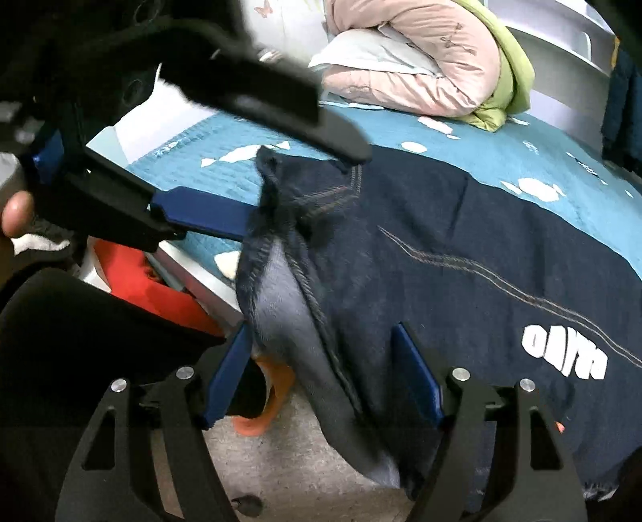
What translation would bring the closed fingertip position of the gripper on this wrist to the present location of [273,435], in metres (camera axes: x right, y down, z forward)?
(-0.113, 0.370, 0.343)

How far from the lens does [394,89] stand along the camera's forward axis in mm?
447

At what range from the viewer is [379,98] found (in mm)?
475

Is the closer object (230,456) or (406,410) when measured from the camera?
(406,410)

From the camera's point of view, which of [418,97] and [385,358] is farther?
[418,97]

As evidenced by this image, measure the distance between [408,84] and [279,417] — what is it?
2.717 ft

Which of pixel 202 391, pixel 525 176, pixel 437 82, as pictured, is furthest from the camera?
pixel 437 82

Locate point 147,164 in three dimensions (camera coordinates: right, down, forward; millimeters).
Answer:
(-461, -261, 499)

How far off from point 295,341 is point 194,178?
1.254 ft

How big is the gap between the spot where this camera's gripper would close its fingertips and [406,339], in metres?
0.049

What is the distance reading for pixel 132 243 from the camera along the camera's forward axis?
104 millimetres

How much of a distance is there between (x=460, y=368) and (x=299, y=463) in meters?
0.562

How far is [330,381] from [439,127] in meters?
0.560

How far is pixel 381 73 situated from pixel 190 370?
64.3 cm

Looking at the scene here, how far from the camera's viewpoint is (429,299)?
14.0cm

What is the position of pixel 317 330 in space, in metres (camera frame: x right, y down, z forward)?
(-0.001, 0.030, 0.109)

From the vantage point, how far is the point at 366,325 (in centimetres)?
11.2

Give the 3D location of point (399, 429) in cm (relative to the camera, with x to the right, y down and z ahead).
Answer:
(3.6, 7.6, 9.0)

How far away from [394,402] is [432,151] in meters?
0.416

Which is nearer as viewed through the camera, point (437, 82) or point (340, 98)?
point (437, 82)

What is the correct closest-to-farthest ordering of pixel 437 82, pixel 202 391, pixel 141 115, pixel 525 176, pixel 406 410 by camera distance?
pixel 202 391, pixel 406 410, pixel 525 176, pixel 437 82, pixel 141 115

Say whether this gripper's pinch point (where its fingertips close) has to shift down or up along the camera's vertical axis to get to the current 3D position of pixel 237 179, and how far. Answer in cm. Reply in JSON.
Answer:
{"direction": "up", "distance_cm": 16.1}

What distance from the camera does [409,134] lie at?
424mm

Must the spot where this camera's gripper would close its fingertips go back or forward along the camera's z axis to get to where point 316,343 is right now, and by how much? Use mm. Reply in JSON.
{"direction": "back", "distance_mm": 23}

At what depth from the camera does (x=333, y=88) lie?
51.9 centimetres

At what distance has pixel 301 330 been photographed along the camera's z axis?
105 millimetres

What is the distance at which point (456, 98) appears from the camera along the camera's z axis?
1.253 feet
